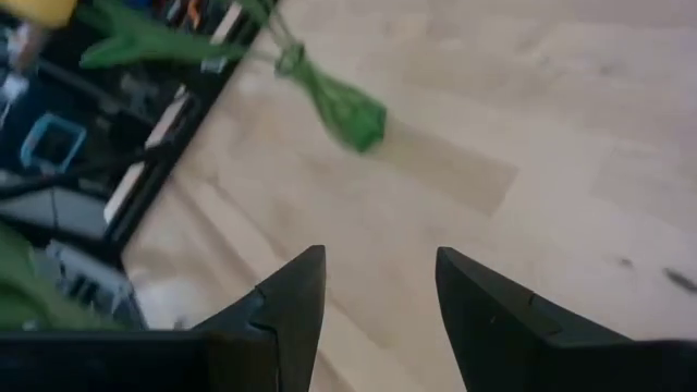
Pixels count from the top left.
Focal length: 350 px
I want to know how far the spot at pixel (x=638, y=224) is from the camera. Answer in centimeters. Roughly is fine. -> ~23 cm
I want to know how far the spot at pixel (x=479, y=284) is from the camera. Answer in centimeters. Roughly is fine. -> ~8 cm
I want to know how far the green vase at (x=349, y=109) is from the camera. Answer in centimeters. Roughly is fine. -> ~36 cm
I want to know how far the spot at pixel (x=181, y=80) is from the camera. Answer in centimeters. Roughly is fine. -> ~63 cm
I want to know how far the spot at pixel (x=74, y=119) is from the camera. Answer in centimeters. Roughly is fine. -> ~220 cm
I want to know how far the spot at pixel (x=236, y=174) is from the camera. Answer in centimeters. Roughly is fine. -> ~53 cm
